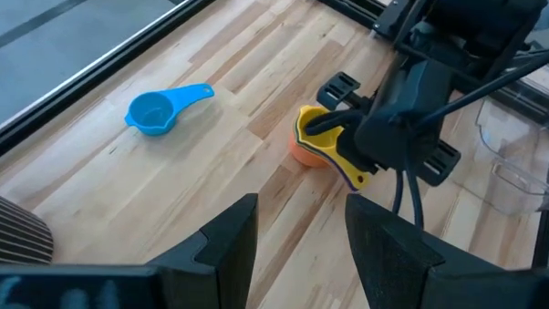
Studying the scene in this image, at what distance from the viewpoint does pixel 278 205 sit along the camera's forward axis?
0.436 metres

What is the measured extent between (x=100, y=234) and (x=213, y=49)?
368mm

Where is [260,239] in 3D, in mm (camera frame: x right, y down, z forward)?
(-20, 118, 410)

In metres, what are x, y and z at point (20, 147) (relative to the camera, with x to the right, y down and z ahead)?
(-0.363, -0.010, 0.424)

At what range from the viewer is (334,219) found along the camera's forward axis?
1.434 feet

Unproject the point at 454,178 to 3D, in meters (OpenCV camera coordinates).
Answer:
(0.309, 0.041, 0.497)

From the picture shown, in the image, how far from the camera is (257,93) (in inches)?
20.72

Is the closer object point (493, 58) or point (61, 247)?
point (493, 58)

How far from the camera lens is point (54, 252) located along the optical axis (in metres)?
0.369

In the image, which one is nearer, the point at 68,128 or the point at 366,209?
the point at 366,209

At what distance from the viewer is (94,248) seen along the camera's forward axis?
0.377 m

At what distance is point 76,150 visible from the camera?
433 mm

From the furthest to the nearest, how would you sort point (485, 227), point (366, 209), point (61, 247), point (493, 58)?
point (485, 227), point (61, 247), point (493, 58), point (366, 209)

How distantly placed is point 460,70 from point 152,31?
0.508 metres

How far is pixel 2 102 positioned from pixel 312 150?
1.672m

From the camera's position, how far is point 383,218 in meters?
0.083

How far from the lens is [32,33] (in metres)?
1.615

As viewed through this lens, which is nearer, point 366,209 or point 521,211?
point 366,209

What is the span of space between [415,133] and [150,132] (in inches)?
14.36

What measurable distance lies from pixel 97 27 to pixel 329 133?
1.803m

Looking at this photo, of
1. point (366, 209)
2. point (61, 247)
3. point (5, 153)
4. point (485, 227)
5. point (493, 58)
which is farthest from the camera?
point (485, 227)

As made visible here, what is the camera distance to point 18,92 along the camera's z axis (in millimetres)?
1435

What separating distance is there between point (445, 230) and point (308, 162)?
0.239m
